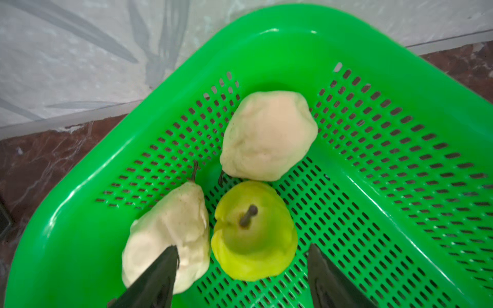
Input: From where the camera stands, is the green basket or the pear seen at (254,242) closer?
Output: pear
Input: For my lab report, what is the width of the pear seen at (254,242), in cm? Leave out the unit.
Output: 6.6
Input: distance from the green basket seen at (386,194) to the pear seen at (254,242), in cm? Leave out the unit.
Output: 12.5
